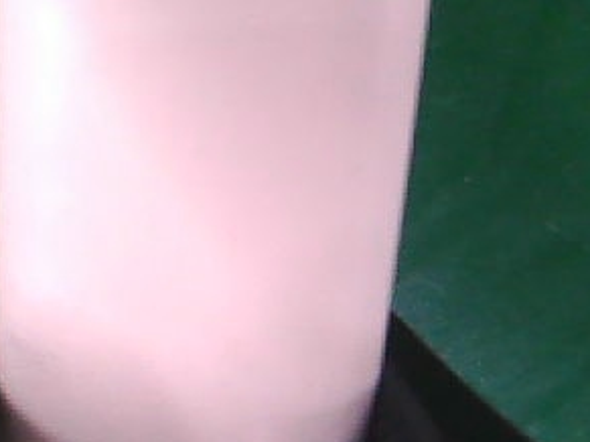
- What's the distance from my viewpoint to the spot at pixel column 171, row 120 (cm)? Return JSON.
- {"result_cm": 9.3}
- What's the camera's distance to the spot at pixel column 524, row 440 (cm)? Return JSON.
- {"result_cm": 9.8}
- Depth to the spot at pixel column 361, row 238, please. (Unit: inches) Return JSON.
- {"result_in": 4.1}
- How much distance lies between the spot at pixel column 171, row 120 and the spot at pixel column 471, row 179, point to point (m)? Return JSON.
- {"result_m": 0.145}
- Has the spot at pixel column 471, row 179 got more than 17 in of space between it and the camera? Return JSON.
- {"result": false}
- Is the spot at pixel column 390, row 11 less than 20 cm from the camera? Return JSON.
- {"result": true}
